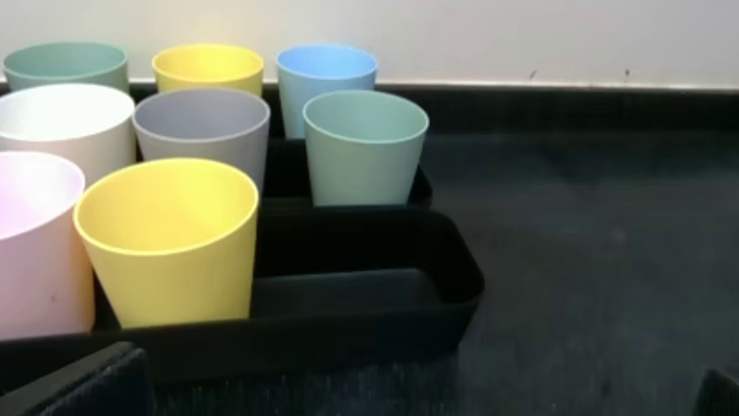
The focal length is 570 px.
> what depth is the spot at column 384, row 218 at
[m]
0.329 meters.
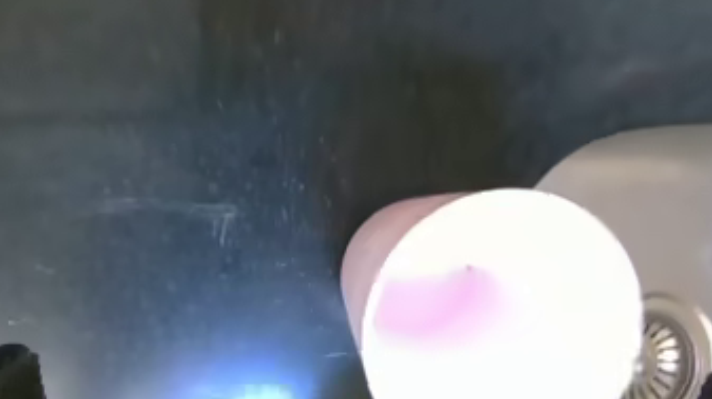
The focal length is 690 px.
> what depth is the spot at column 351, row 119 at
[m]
0.240 meters.
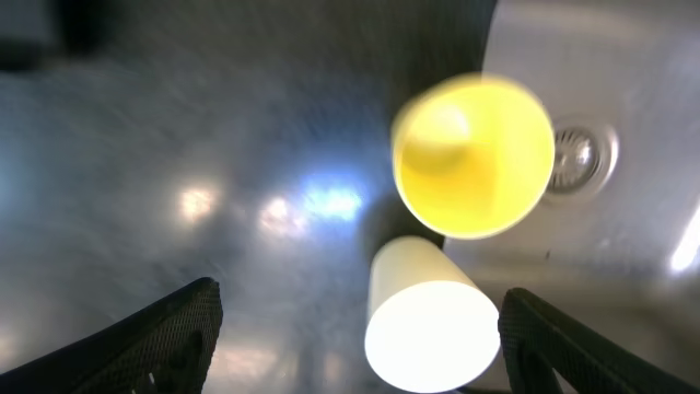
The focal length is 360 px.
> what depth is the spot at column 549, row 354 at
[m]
0.073 meters.
